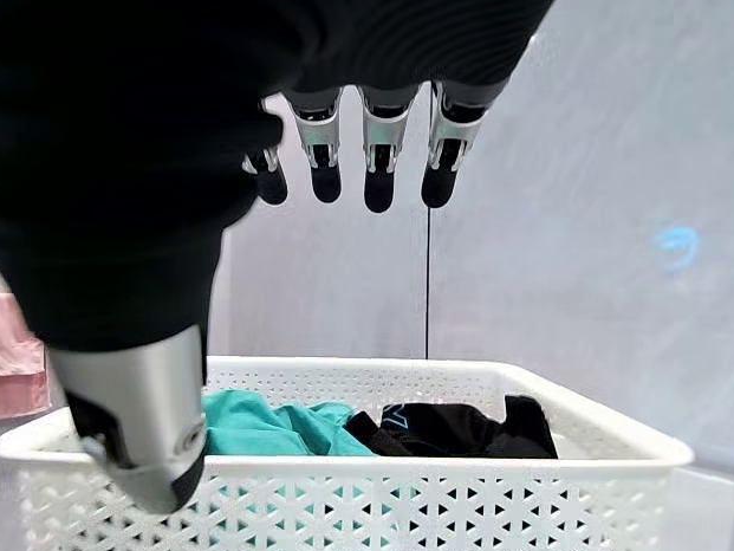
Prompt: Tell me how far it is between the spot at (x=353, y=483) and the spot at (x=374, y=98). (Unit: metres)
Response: Roughly 0.206m.

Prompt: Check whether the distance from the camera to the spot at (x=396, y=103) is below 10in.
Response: Yes

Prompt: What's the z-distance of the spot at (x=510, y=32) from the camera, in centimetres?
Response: That's 7.9cm.

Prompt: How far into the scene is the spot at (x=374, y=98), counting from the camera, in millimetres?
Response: Estimated at 132mm.

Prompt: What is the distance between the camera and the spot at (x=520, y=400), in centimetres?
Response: I'd say 37.1cm.

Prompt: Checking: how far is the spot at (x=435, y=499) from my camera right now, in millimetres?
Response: Somewhere near 223mm.

